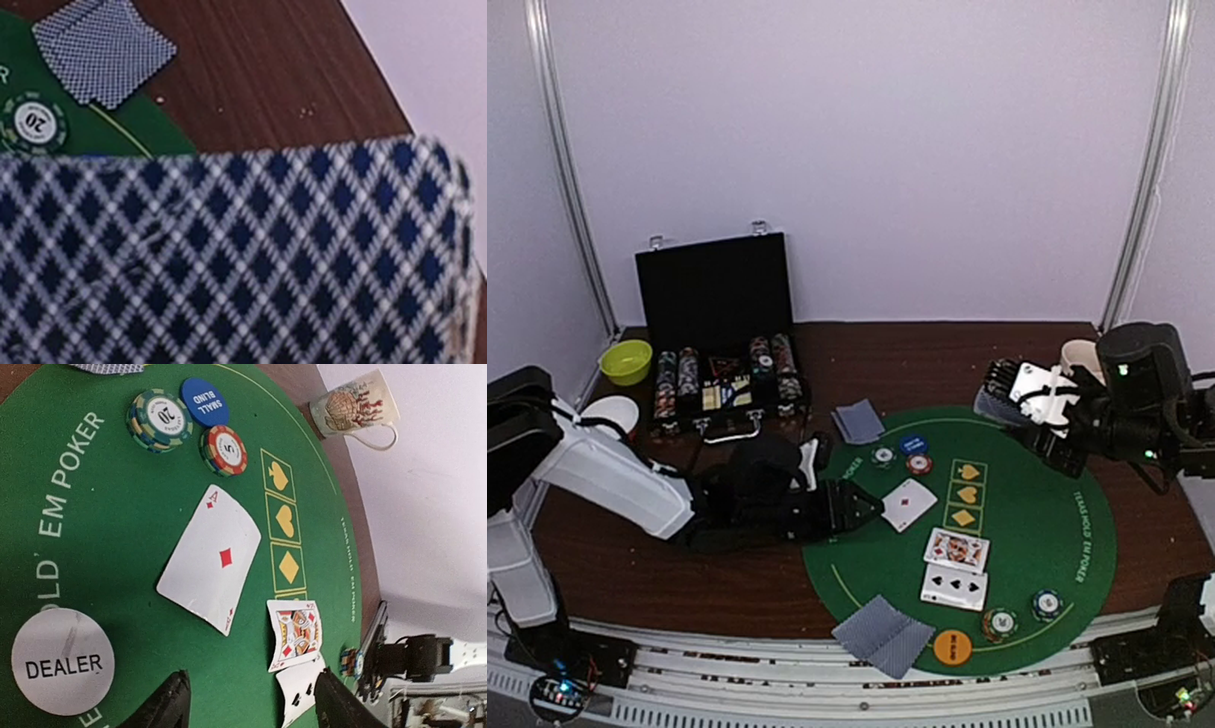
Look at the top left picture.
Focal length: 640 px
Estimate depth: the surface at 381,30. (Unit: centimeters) About 64.3 cm from the camera.
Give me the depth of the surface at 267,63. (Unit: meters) Depth: 0.535 m.
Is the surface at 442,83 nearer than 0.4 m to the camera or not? nope
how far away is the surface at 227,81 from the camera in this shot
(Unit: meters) Roughly 0.496 m from the viewpoint.
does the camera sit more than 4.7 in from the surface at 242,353 nope
